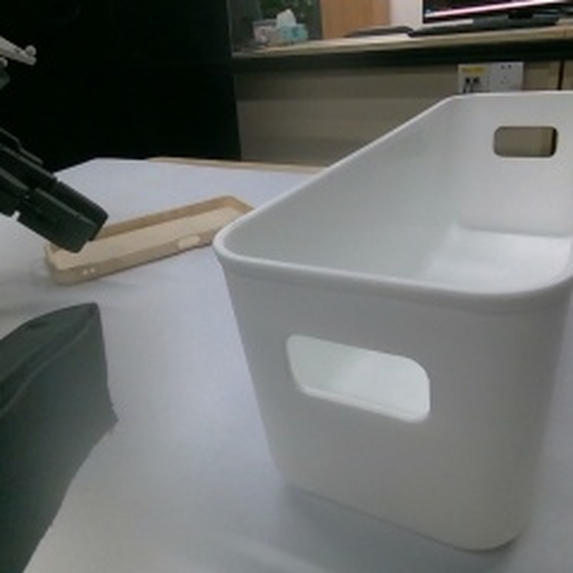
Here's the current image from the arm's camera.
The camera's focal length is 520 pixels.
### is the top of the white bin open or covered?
Open.

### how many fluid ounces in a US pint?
16 US fluid ounces.

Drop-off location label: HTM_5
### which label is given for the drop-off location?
HTM_5

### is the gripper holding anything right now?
No, nothing that I can see.

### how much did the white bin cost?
Can't tell from the photo.

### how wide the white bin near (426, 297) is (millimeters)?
About 90 mm

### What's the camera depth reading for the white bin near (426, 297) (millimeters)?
About 115 mm

